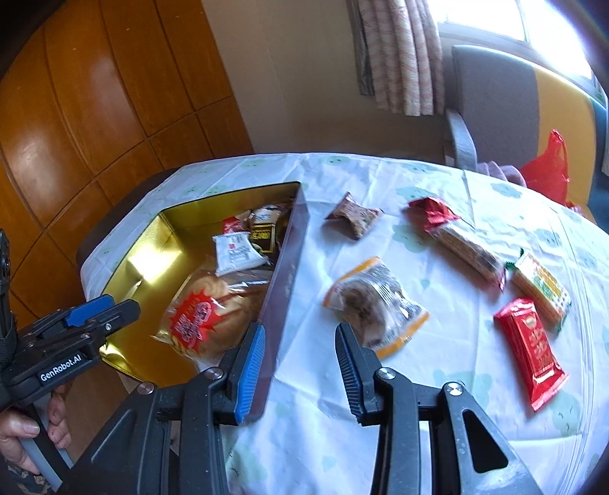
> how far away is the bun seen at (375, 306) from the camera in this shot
Approximately 18.3 cm.
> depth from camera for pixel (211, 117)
Approximately 130.2 cm.
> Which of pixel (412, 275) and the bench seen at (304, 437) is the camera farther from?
Pixel (412, 275).
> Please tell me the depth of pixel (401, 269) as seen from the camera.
Approximately 23.9 cm.
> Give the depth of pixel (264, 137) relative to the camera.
Approximately 159.2 cm.
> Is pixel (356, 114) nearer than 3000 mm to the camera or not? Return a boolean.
True
